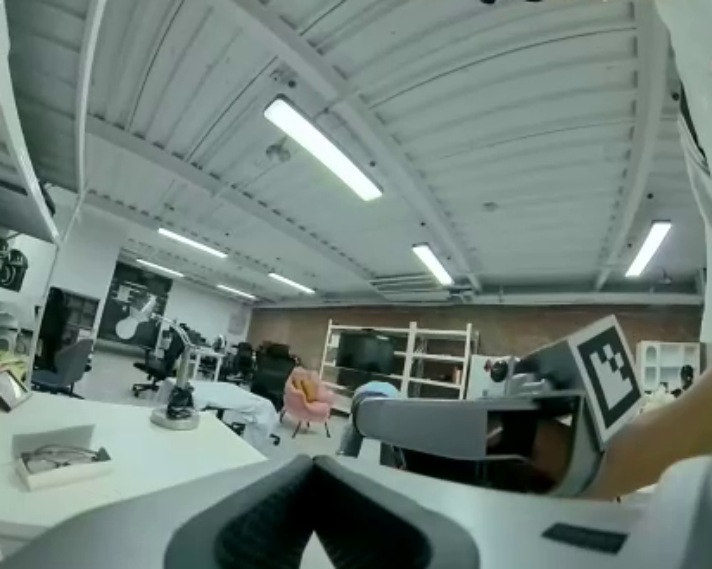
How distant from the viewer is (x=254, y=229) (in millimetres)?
3865

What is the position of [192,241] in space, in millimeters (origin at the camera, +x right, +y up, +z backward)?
(-2501, 747, -3584)

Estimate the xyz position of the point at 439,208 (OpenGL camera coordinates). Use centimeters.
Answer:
(91.1, 82.9, -282.5)

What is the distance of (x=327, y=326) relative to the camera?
5.447 meters

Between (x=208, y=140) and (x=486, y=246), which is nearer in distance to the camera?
(x=208, y=140)

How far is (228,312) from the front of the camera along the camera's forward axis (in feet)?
15.682

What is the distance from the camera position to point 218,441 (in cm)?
56.3

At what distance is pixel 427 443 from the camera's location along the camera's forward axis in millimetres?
124

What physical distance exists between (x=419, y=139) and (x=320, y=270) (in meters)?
3.428

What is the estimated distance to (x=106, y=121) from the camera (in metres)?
1.723

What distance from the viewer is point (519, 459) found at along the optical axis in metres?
0.114

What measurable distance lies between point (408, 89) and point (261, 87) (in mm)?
1062

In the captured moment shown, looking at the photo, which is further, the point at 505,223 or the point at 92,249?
the point at 92,249

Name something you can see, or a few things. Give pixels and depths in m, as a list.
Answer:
- desk lamp [175, 402]: 0.582 m

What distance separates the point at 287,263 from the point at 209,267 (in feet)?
4.922

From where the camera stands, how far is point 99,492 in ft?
0.643

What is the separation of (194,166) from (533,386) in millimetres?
3350

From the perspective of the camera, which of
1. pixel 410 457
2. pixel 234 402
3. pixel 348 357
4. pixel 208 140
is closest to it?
pixel 410 457
